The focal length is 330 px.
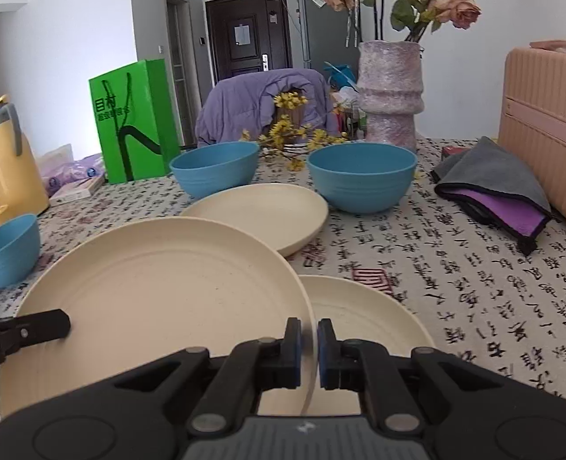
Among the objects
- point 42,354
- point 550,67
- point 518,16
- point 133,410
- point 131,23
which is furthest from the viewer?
point 131,23

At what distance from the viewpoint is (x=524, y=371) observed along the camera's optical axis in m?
0.178

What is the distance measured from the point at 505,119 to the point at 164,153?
2.270 feet

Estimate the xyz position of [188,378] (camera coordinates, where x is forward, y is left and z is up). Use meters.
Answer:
(0.072, 0.024, -0.036)

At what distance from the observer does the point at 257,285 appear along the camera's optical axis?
7.21 inches

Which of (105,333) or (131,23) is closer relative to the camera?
(105,333)

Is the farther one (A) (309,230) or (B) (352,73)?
(B) (352,73)

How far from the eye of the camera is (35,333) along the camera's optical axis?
0.138 meters

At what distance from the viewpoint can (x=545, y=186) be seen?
367mm

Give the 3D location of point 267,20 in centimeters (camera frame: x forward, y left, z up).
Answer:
(407.1, 27.1, 304.0)

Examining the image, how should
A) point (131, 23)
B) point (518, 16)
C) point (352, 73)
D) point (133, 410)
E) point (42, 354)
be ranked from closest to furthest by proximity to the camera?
point (133, 410), point (42, 354), point (518, 16), point (131, 23), point (352, 73)

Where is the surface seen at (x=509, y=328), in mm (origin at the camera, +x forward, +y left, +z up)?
(218, -188, -80)

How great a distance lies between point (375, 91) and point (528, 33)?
0.420 meters

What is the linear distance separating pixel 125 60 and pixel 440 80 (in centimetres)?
258.2

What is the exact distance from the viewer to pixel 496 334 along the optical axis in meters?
0.216

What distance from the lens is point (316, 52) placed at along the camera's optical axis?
277.6 cm

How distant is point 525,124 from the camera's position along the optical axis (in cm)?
39.7

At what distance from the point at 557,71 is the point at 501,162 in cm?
16.8

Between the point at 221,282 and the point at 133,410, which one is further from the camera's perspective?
the point at 221,282

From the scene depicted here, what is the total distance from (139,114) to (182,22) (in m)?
3.876

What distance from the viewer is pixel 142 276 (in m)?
0.199

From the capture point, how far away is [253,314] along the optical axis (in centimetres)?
17.4

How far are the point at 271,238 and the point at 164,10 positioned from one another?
366.3cm
